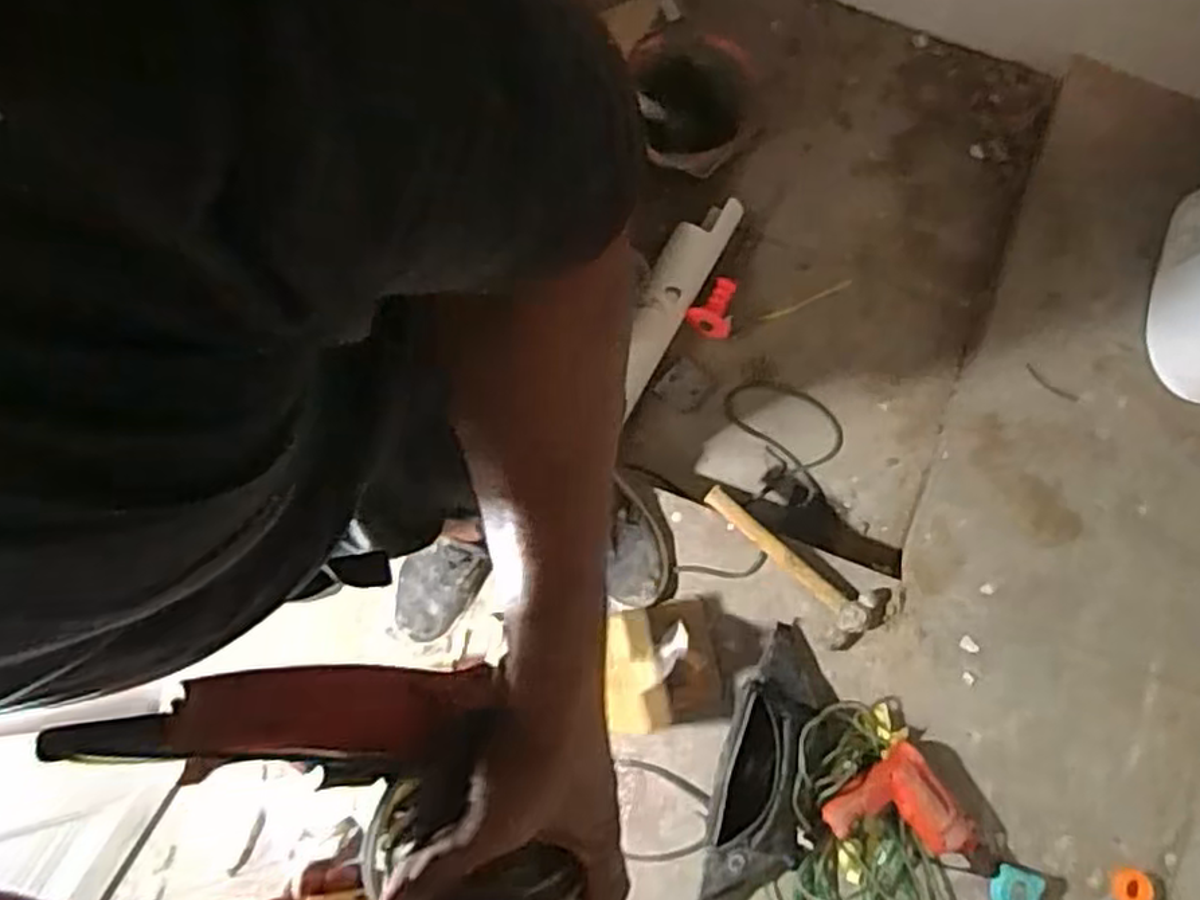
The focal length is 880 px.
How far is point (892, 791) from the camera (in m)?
1.217
